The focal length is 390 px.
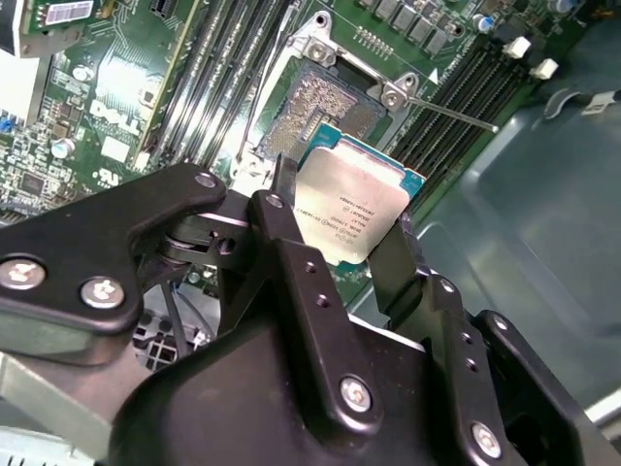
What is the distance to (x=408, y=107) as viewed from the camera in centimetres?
20.9

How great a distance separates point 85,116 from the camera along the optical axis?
20.6cm

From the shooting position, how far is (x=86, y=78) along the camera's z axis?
0.638 ft

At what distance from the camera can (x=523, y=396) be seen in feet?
0.314

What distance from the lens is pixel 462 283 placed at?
0.202 meters

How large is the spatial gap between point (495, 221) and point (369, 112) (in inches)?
3.51

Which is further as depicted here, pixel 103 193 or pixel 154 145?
pixel 154 145

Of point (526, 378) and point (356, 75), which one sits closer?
point (526, 378)

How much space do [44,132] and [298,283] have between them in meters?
0.206

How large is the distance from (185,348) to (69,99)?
0.504 ft

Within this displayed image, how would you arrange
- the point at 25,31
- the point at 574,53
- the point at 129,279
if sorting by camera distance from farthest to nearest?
the point at 574,53 > the point at 25,31 > the point at 129,279

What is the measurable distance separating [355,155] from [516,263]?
9.8cm

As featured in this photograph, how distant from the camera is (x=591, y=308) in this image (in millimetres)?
139

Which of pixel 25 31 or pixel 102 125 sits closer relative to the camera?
pixel 25 31

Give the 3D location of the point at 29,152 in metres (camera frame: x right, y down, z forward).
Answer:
(-0.159, -0.044, 0.215)

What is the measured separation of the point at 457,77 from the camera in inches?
7.93

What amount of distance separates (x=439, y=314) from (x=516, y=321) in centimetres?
8.4

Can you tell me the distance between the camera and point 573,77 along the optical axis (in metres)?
0.192

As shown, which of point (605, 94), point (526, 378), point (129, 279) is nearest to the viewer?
point (129, 279)

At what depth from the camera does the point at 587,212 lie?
0.515 feet

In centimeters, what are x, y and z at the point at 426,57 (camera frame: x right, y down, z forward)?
(6.1, -9.0, 19.8)

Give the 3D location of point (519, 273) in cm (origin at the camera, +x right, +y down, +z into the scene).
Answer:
(9.5, 1.9, 17.3)

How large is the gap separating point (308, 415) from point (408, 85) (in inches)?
7.41
